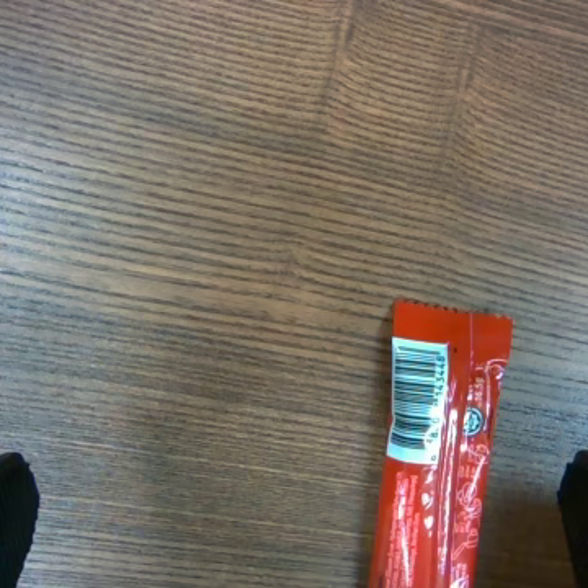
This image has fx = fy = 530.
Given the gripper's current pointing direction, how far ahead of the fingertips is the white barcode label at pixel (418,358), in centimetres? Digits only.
5.1
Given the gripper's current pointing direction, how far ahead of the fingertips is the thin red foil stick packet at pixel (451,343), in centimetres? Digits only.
5.5
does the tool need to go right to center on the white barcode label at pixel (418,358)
yep
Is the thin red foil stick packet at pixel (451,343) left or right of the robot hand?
right
